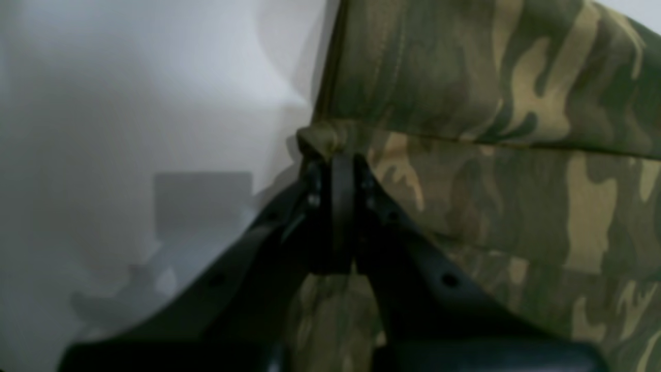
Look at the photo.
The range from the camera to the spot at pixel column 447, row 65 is 11.3 cm.
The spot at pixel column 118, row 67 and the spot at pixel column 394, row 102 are 12.2 cm apart.
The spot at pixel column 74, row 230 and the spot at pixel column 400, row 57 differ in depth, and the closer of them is the spot at pixel column 400, row 57.
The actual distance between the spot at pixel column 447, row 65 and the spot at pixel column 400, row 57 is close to 2.1 cm.
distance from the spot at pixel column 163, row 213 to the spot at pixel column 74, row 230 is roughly 4.9 cm
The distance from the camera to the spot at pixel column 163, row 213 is 13.2 cm.
